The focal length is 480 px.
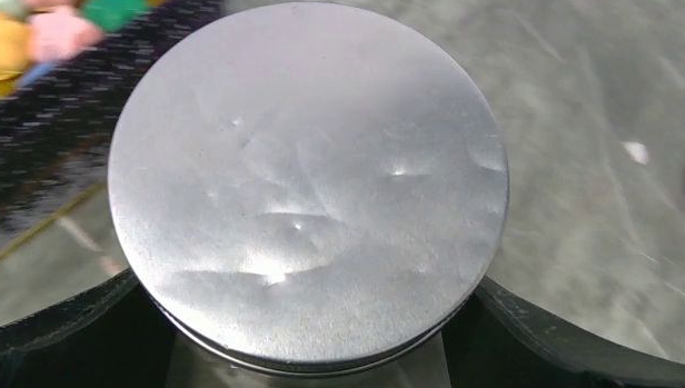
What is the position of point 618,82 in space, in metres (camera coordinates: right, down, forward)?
(0.123, -0.049, 0.215)

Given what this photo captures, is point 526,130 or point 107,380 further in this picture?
point 526,130

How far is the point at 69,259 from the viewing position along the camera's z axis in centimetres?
15.0

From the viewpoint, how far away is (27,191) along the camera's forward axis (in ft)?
0.444

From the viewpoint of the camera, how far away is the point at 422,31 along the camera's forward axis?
21.2 cm

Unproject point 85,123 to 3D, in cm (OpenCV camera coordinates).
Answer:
(-7.3, -2.0, 13.5)

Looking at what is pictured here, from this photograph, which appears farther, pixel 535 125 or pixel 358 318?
pixel 535 125

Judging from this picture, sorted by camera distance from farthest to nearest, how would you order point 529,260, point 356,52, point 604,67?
point 604,67, point 529,260, point 356,52

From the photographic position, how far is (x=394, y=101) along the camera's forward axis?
4.10 inches

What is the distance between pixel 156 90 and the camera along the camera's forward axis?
101 mm

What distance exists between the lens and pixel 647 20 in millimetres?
236

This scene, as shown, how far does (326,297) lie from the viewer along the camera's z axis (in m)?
0.086

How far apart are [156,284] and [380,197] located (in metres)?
0.045

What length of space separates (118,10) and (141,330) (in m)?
0.119

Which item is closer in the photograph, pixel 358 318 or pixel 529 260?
pixel 358 318

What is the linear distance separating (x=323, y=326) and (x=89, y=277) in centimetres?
10.0

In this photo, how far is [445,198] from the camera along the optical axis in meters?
0.096

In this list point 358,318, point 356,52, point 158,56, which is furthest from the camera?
point 158,56

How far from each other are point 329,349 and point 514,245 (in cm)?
11.2

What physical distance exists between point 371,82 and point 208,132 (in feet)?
0.120

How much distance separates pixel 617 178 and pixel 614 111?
33 mm

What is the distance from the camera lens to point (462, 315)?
0.121 metres

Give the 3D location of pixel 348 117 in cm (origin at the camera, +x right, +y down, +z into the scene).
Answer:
(0.1, -1.6, 10.2)
